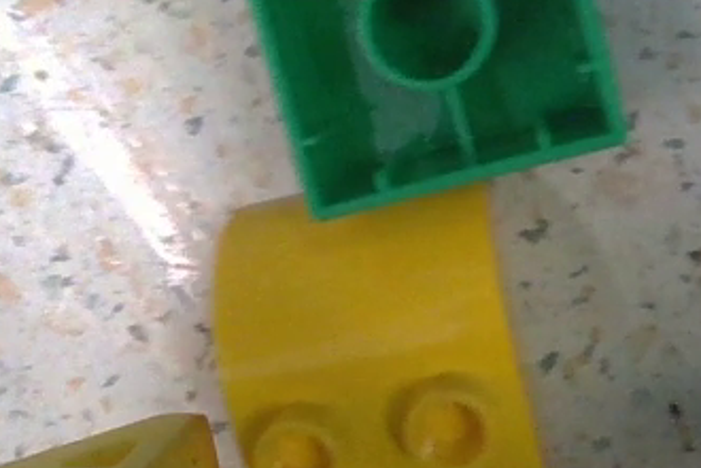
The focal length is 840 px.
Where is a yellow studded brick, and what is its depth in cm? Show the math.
Location: (372, 445)
Opposite edges: (245, 465), (529, 401)
Size in the image = sqrt((529 - 245)^2 + (465 - 401)^2) = 291 px
Physical size ≈ 3.1 cm
Depth = focal length * physical size / size in the image = 840 * 3.1 / 291 = 8.9 cm
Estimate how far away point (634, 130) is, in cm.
10.2
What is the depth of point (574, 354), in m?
0.106
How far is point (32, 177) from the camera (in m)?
0.106
